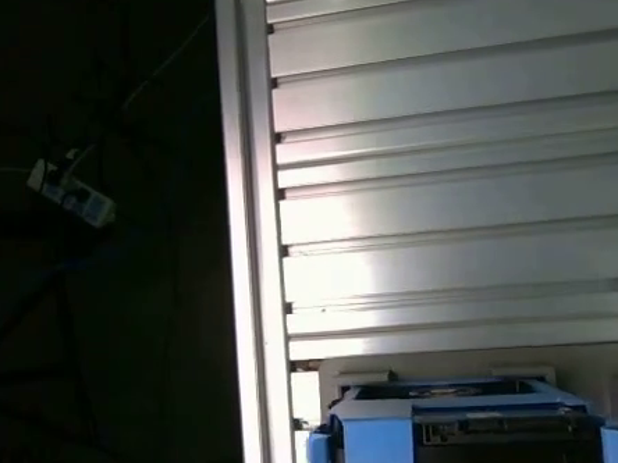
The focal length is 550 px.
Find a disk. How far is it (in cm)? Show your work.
Pixel: (462, 438)
Opposite edges: (314, 429), (615, 426)
Span in pixels = sqrt((615 - 314)**2 + (429 - 426)**2) = 301 px
Real span ~ 11.1 cm
Distance = focal length * real span / span in pixels = 550 * 11.1 / 301 = 20.3 cm
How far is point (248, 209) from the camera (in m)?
0.386
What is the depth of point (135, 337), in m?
1.283
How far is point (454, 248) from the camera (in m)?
0.361
